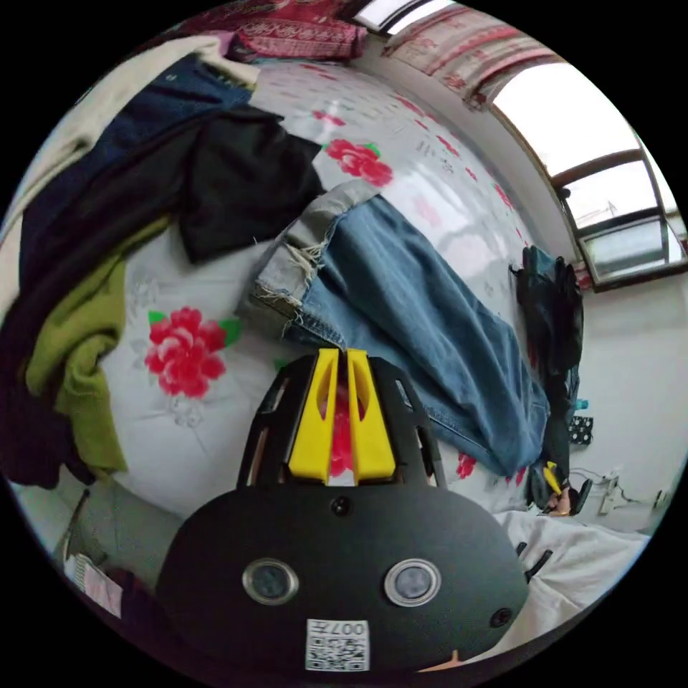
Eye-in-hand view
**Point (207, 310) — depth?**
0.179m

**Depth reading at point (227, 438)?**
0.171m

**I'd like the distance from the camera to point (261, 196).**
0.194m

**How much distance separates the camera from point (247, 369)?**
0.191m

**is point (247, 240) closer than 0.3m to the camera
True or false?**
true

